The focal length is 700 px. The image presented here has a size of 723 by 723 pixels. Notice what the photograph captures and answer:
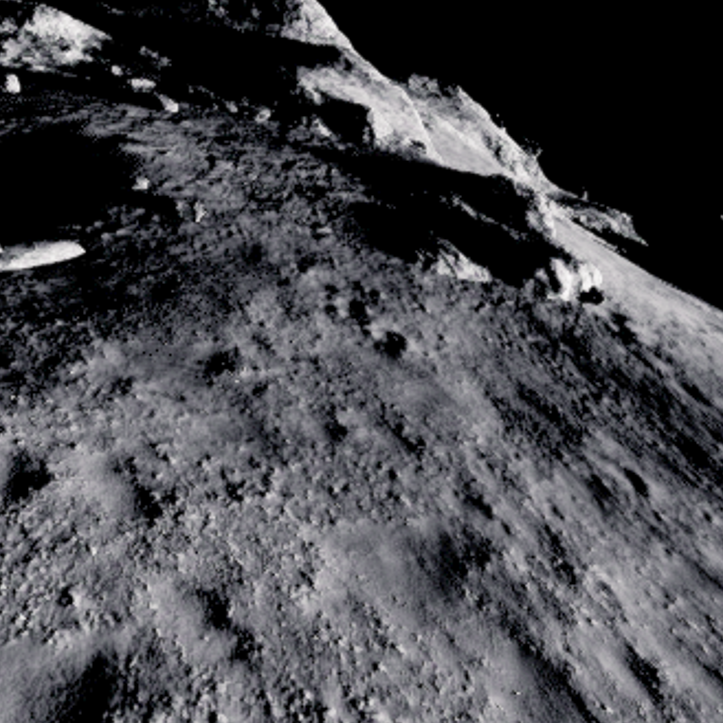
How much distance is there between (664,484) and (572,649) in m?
5.82

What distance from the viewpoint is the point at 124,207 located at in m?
14.5

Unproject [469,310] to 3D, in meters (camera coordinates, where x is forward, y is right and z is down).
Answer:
(16.76, 2.36, -1.14)

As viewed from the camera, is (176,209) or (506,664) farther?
(176,209)

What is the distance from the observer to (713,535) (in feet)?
35.2

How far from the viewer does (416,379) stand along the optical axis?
465 inches

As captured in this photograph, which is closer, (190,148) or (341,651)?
(341,651)

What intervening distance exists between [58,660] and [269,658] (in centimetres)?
152

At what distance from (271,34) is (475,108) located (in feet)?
81.3

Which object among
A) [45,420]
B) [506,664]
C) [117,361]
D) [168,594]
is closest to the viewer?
[168,594]

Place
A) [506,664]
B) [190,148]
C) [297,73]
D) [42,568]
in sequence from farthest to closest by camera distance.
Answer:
[297,73], [190,148], [506,664], [42,568]

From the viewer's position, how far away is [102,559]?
521 centimetres

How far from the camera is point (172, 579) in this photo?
535cm

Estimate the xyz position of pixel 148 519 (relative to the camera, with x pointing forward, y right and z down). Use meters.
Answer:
(5.90, -1.87, 1.39)

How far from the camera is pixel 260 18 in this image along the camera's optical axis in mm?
44591

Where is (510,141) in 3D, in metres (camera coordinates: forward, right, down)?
(59.76, 11.53, -17.56)

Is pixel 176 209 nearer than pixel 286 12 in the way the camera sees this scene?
Yes

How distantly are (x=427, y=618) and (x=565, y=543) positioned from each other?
2.90 m

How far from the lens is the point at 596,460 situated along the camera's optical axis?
11.6 m

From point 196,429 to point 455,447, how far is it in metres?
3.78

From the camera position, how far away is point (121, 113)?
22832 mm

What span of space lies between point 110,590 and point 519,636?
146 inches

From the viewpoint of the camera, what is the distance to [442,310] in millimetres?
15933
